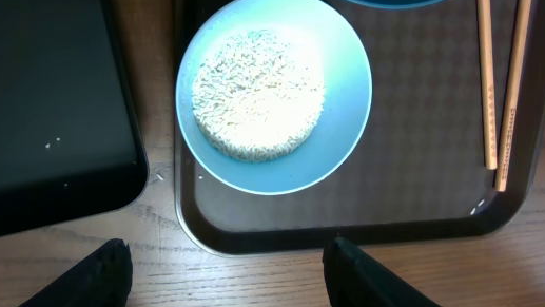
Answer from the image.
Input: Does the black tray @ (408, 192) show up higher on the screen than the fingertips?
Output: yes
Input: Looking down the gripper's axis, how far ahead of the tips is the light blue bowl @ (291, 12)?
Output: ~15.4 centimeters
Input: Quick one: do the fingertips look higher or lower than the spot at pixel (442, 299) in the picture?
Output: higher
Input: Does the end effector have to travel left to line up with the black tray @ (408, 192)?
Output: no
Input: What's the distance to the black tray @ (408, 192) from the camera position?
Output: ~28.8 centimeters
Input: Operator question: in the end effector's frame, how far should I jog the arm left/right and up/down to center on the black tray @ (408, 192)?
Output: right by 15.5 centimeters; down by 9.8 centimeters
